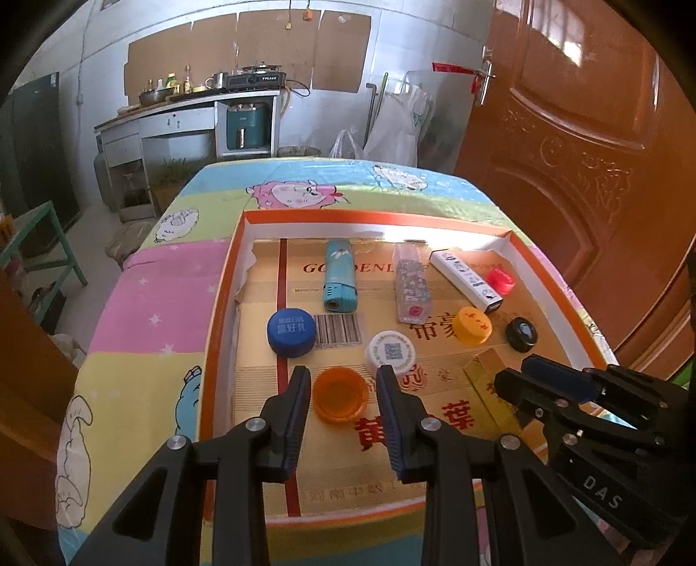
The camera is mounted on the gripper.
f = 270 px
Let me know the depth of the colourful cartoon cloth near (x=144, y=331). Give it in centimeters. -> 15 cm
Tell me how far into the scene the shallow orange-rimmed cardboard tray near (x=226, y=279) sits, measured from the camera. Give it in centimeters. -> 16 cm
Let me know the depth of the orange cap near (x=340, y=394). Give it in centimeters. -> 14 cm
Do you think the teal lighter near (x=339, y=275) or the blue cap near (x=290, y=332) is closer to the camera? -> The blue cap
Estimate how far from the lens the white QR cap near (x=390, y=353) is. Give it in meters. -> 0.15 m
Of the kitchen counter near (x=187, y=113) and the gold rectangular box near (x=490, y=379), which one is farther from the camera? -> The kitchen counter
